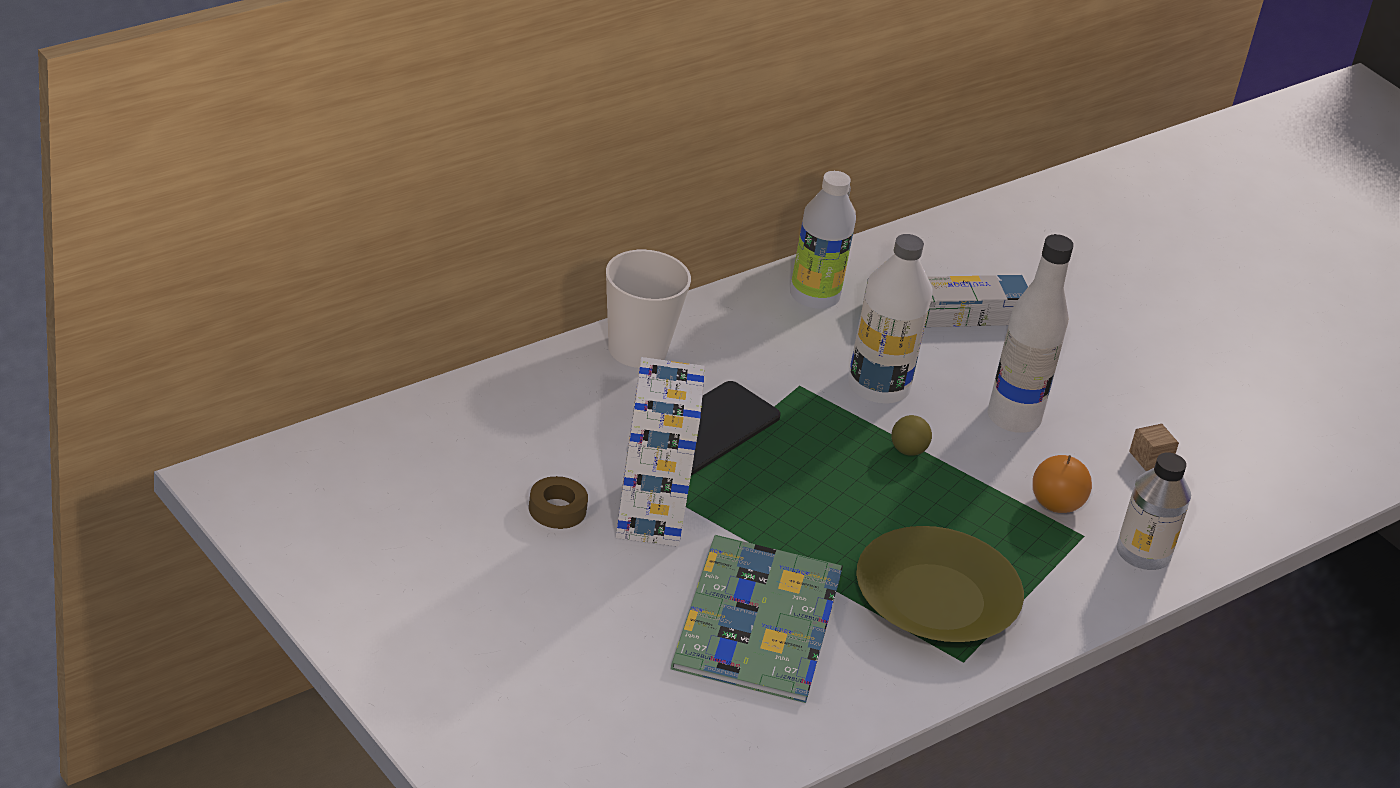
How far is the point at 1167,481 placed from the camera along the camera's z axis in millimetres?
2663

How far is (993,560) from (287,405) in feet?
2.762

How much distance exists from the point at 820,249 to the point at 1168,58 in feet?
3.075

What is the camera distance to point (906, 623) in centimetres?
258.9

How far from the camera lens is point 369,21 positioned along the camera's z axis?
274.1cm

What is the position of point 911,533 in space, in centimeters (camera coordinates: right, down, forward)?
(21.3, 14.1, 268.2)

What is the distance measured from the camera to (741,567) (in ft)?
8.614

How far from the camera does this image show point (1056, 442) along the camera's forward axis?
112.70 inches

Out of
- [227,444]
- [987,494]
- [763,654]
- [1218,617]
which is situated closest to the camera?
[763,654]

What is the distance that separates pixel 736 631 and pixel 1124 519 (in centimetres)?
44.3

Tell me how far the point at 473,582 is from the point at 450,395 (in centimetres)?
28.7

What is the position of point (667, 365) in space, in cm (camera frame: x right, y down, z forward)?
(-3.2, -2.8, 260.5)

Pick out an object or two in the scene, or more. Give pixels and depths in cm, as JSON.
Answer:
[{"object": "bottle", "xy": [824, 244], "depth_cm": 294.3}]

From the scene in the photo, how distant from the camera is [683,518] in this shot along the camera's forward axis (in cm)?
262.8

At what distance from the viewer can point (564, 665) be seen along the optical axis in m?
2.501

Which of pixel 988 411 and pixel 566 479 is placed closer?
pixel 566 479

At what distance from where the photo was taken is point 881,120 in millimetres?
3359

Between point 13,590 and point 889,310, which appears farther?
point 13,590
